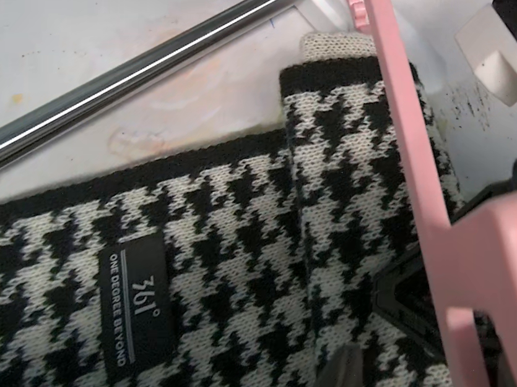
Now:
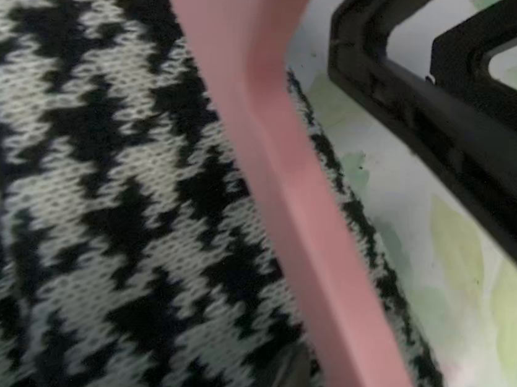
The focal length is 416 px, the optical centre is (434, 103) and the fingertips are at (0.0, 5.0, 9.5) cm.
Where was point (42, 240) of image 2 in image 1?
[323, 303]
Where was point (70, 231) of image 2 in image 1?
[336, 301]
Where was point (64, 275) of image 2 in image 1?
[331, 326]
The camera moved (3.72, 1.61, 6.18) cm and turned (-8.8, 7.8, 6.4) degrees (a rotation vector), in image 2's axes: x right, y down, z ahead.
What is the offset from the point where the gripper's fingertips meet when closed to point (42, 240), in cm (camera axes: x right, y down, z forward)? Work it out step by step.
In image 1: (323, 303)
Lens distortion: small
Without the rotation = (323, 303) rotated by (8.8, -7.8, -6.4) degrees = (288, 249)
Parallax in x = 288 - 42 = 246 px
Pixels from centre = 288 - 434 = -146 px
Depth = (focal length · move right - pixels from centre · move ahead) / parallax = (416 · 3.72 - (-146) · 6.18) / 246 = (1547.52 - (-902.28)) / 246 = 2449.8 / 246 = 10.0 cm
Right of the camera ≈ -9.4 cm
Down from the camera ≈ 3.1 cm
From the fingertips = (right, down, depth) - fingertips = (-9.4, 3.1, 10.0) - (0.0, 5.0, 9.5) = (-9.4, -1.9, 0.5) cm
Between the fingers? no
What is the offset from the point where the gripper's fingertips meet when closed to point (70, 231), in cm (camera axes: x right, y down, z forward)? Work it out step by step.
In image 1: (336, 301)
Lens distortion: small
Without the rotation = (336, 301) rotated by (8.8, -7.8, -6.4) degrees = (301, 246)
Parallax in x = 301 - 70 = 231 px
Pixels from centre = 301 - 434 = -133 px
Depth = (focal length · move right - pixels from centre · move ahead) / parallax = (416 · 3.72 - (-133) · 6.18) / 231 = (1547.52 - (-821.94)) / 231 = 2369.46 / 231 = 10.3 cm
Right of the camera ≈ -9.0 cm
Down from the camera ≈ 3.0 cm
From the fingertips = (right, down, depth) - fingertips = (-9.0, 3.0, 10.3) - (0.0, 5.0, 9.5) = (-9.0, -2.0, 0.8) cm
Between the fingers? no
